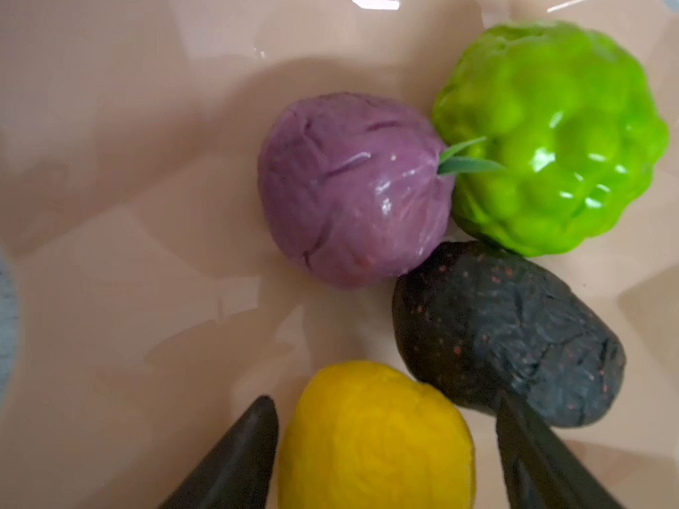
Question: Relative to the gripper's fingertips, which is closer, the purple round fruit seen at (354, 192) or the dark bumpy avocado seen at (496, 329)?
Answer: the dark bumpy avocado

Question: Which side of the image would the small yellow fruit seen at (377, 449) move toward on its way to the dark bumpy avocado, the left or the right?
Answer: right

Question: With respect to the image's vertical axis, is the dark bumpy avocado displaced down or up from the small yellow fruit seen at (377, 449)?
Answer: up

